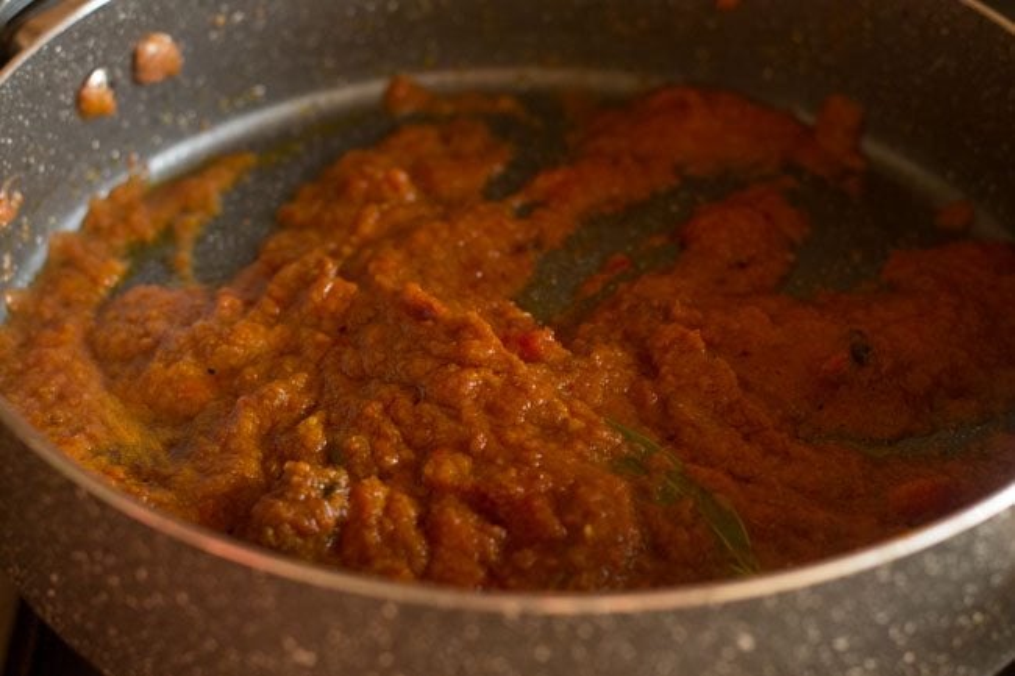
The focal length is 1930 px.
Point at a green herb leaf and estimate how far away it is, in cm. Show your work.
Location: (690, 490)
Opposite edges: (606, 419), (759, 567)
Size in pixels = sqrt((759 - 606)**2 + (567 - 419)**2) = 213 px
Actual size ~ 4.0 cm
Distance from the camera = focal length * actual size / size in pixels = 1930 * 4.0 / 213 = 36.2 cm
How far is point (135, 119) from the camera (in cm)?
44.7
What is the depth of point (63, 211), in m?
0.434
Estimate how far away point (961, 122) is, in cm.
44.3
